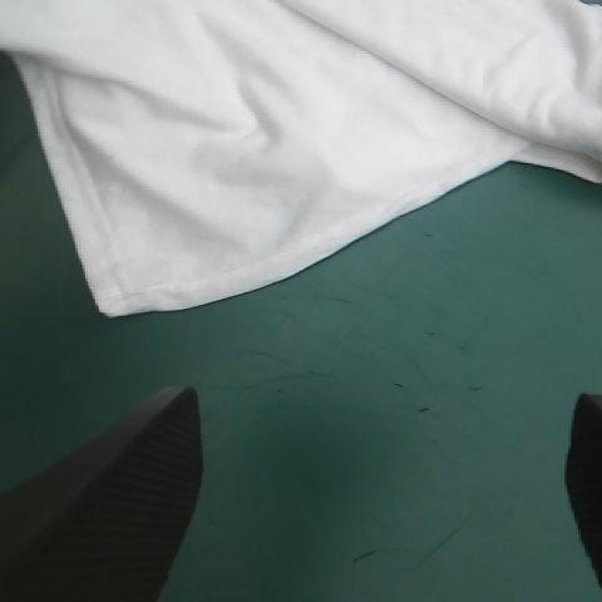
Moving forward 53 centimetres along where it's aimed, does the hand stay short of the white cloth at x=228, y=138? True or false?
false
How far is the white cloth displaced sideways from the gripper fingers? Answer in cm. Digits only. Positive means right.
-9.0
